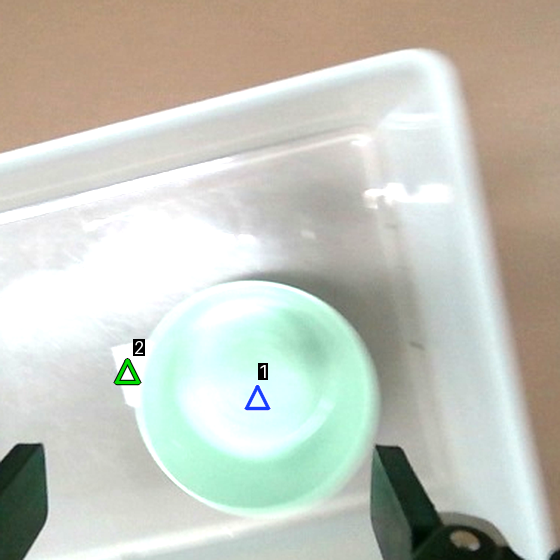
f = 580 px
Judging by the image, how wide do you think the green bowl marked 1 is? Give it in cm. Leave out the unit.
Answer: 13.3
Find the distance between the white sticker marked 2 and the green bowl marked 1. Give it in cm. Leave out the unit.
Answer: 7.9
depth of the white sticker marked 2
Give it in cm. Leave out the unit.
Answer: 34.3
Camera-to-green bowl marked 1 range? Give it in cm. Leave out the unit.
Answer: 34.2
